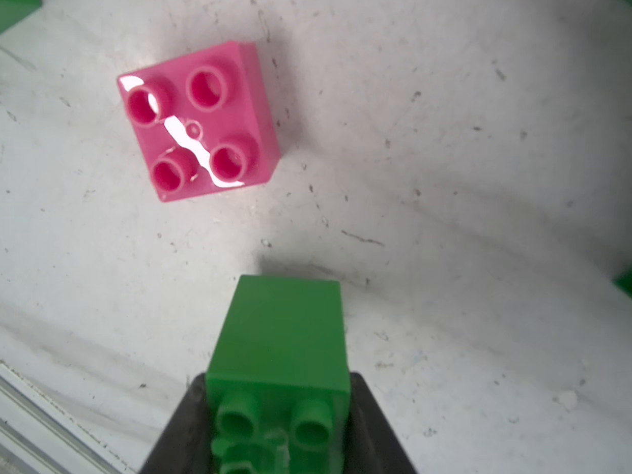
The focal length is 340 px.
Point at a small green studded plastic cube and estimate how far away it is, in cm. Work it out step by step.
Location: (279, 369)
Edges: (206, 382), (349, 393)
Size in the image = √((349 − 206)² + (393 − 382)²) = 143 px
Real size ≈ 3.1 cm
Distance = focal length × real size ÷ size in the image = 340 × 3.1 ÷ 143 = 7.4 cm
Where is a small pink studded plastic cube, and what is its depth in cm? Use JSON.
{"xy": [198, 111], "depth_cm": 7.9}
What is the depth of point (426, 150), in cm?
9.3
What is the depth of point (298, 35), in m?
0.088
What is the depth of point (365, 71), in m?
0.089
